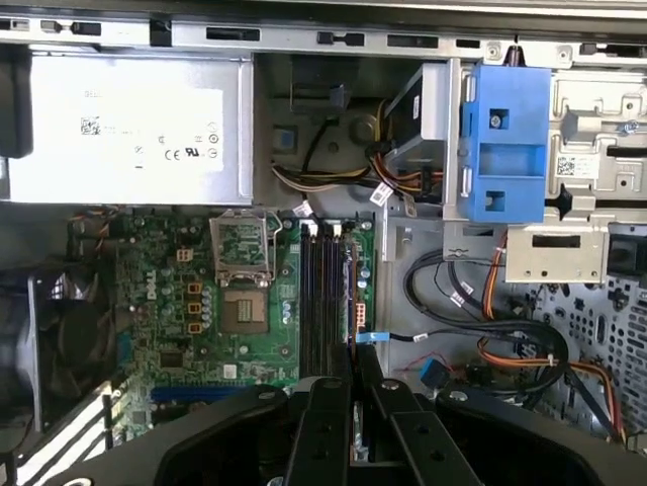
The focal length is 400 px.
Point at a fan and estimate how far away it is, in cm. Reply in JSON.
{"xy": [51, 335], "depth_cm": 23.6}
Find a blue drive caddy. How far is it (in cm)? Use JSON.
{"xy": [505, 152], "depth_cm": 21.8}
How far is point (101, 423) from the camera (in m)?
0.364
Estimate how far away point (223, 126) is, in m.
0.214
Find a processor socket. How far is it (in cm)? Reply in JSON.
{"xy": [244, 305], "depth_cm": 36.7}
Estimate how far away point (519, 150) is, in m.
0.218
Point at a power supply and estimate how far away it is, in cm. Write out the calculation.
Location: (122, 133)
Edge pixels: (33, 129), (242, 131)
Size in pixels = sqrt((242 - 33)^2 + (131 - 129)^2) = 209 px
Actual size: about 11.0 cm
Depth = focal length * actual size / size in pixels = 400 * 11.0 / 209 = 21.1 cm
